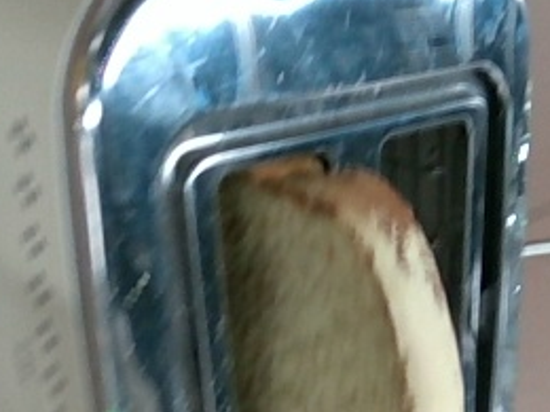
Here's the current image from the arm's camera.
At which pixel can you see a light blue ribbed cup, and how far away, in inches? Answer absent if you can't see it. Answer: absent
For this image, determine the depth of the bread at pixel (337, 345). Answer absent if you can't see it. Answer: about 7.5 inches
What distance separates the spot at (252, 267) from the camera? Answer: about 7.9 inches
Camera distance of the spot at (26, 324)? Answer: about 9.0 inches
